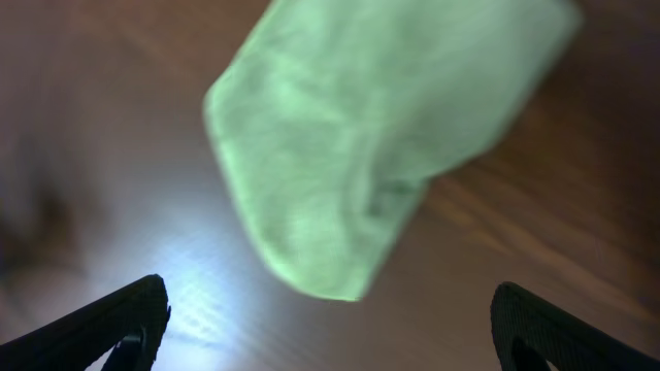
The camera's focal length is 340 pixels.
sensor-to-spot at pixel (x=79, y=260) distance (mm): 281
the spot at pixel (x=375, y=296) z distance from camera (mm): 271
the spot at pixel (x=227, y=336) observed depth (mm): 276
straight-line distance the spot at pixel (x=79, y=260) to the spot at pixel (x=35, y=137) (mm): 112
depth to the spot at pixel (x=347, y=62) (mm): 273
the spot at pixel (x=469, y=161) depth value (mm): 269
camera range to the spot at pixel (x=43, y=190) (mm): 283
3D distance between the spot at pixel (x=43, y=190) and the spot at pixel (x=375, y=296) (mm): 295
